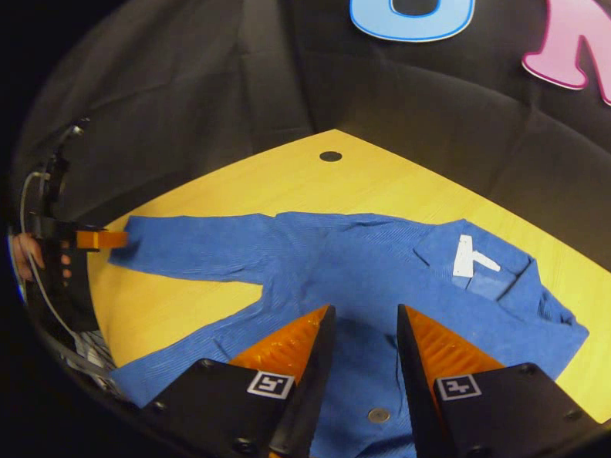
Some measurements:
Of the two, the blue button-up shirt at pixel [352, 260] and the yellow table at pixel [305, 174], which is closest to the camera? The blue button-up shirt.
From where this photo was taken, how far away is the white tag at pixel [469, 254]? Approx. 321mm.
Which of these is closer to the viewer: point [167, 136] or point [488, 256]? Point [488, 256].
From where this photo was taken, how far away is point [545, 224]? Approx. 335mm.
